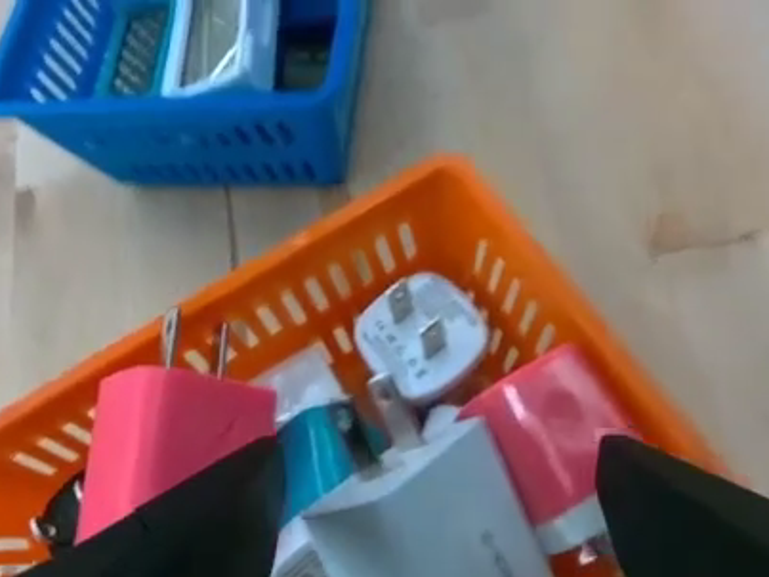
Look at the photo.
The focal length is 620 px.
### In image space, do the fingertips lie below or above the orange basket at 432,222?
The fingertips appear below the orange basket at 432,222 in the photo.

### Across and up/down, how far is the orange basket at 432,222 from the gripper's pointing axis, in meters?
Go 0.001 meters to the right and 0.032 meters up.

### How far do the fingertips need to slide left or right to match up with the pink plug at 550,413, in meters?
0.021 meters to the right, more or less.

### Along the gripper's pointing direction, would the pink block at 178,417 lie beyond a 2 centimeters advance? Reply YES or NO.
NO

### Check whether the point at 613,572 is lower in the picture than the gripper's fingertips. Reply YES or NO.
YES.

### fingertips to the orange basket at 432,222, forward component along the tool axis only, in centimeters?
The orange basket at 432,222: 6.2 centimeters.

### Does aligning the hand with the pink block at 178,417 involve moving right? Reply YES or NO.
NO

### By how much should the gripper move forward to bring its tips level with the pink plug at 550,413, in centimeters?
That'd be 1.1 centimeters.

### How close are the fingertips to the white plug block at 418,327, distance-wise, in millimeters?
That's about 49 millimeters.

